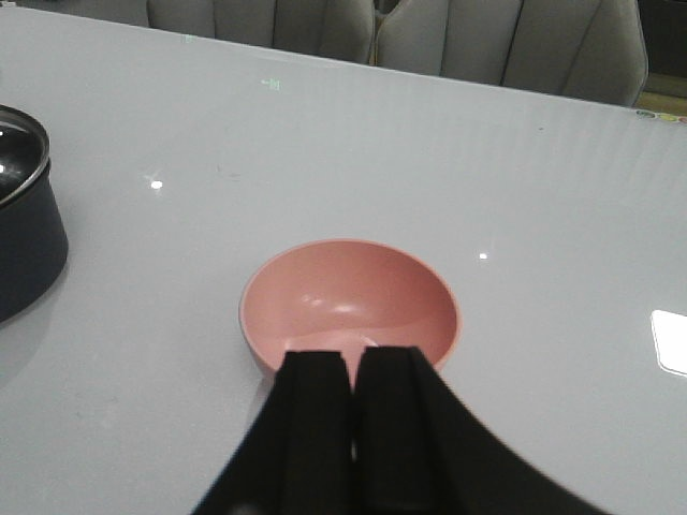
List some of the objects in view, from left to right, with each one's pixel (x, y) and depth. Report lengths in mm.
1. black pot: [33, 240]; 377 mm
2. gray chair: [335, 29]; 1063 mm
3. pink bowl: [348, 296]; 393 mm
4. gray chair: [586, 49]; 953 mm

